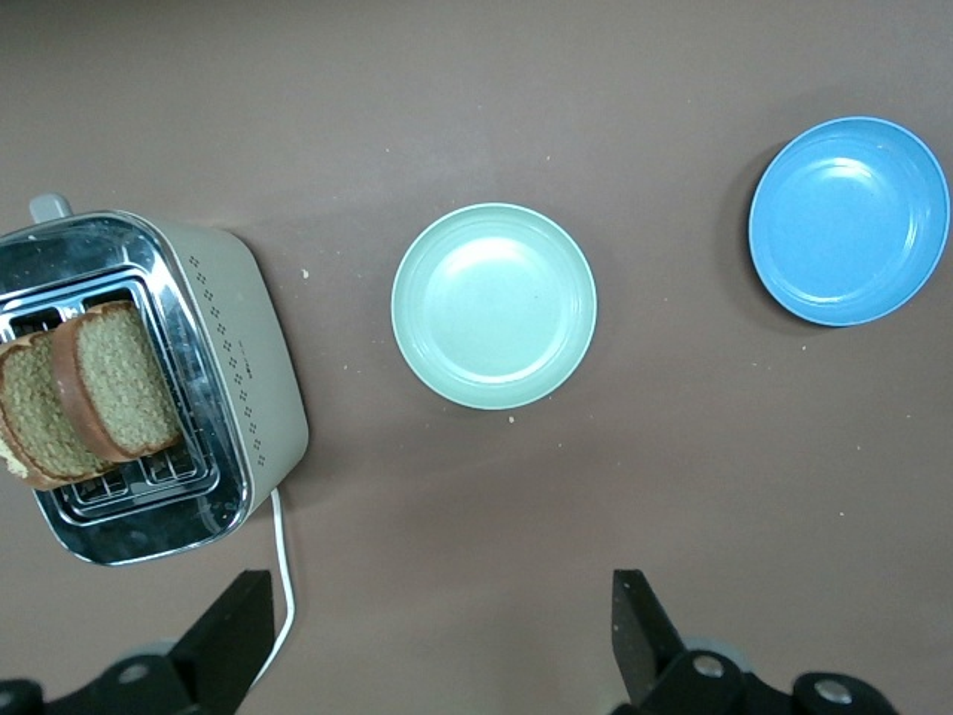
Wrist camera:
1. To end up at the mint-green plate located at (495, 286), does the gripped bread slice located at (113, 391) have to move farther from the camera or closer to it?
farther
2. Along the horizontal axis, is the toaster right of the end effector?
no
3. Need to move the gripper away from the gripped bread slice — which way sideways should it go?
right
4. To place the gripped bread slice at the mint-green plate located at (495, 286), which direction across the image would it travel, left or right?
right
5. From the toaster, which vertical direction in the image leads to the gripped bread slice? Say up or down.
down
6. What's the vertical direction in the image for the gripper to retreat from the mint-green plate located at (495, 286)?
down
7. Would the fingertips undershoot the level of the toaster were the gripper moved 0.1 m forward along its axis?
yes
